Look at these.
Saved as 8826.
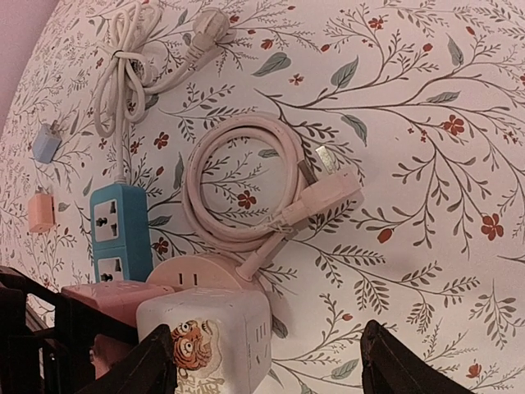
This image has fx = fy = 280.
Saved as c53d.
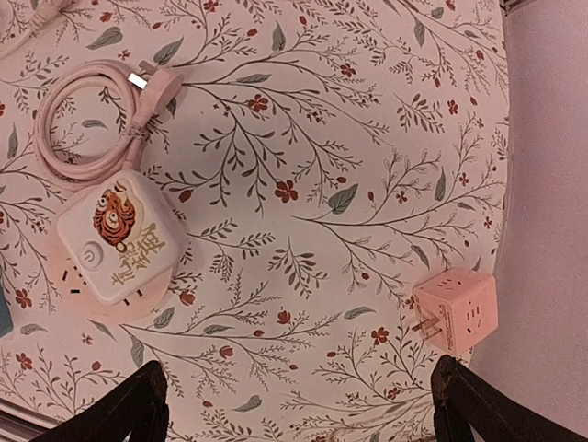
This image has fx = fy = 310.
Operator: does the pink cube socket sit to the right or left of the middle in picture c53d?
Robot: Right
